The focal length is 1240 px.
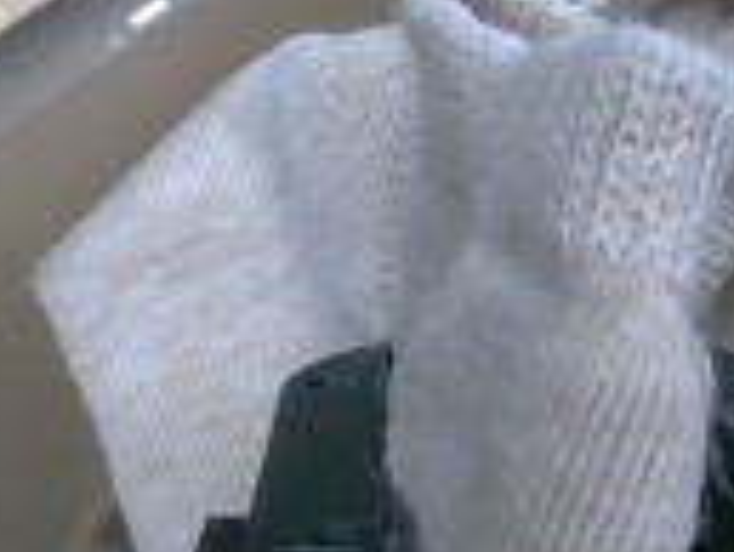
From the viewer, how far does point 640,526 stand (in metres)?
0.072

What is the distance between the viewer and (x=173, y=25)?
119 mm

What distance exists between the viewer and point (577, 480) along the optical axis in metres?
0.072

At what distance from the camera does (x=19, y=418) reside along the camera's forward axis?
13.6 cm

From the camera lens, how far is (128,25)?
0.118 meters

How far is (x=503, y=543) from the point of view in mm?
74
